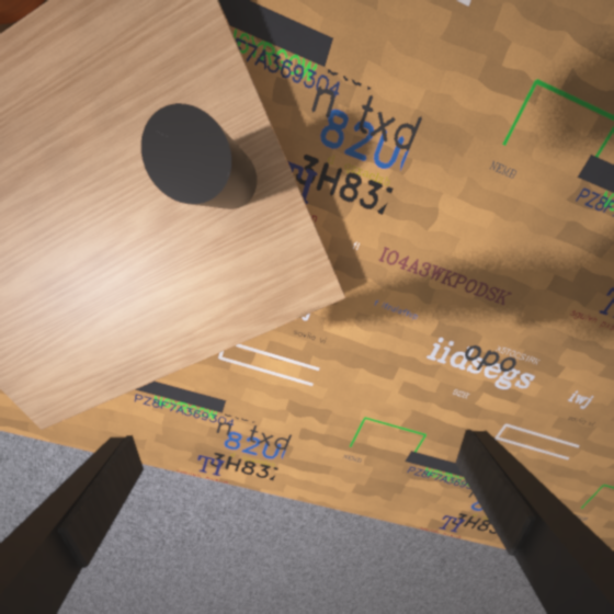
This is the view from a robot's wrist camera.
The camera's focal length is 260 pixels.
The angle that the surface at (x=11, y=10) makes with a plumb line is 2°.
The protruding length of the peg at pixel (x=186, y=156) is 0.046m.
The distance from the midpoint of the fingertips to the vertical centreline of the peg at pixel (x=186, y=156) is 0.099m.
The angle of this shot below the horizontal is 71°.
